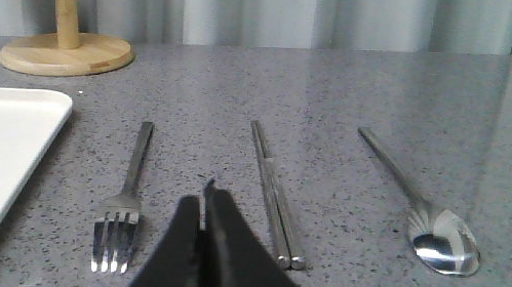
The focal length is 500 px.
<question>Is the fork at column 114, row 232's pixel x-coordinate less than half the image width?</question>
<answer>yes</answer>
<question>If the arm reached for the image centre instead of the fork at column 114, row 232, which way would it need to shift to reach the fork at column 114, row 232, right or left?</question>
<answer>left</answer>
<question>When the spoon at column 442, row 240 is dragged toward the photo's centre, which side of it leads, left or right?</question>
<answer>left</answer>
